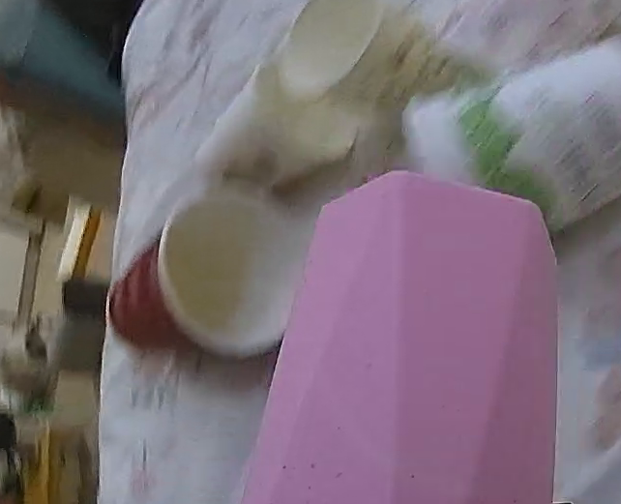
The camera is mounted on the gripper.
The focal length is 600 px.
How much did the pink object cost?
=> Can't tell from the photo.
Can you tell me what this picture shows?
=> A blurry view of a large pink faceted object in front of paper cups and a white and green item lying on a pale patterned cloth.
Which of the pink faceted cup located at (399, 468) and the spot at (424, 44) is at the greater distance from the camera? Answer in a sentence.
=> The spot at (424, 44), it's more distant.
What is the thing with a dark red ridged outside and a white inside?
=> A paper cup.
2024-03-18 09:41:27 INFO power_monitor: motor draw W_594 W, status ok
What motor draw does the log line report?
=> W_594 W
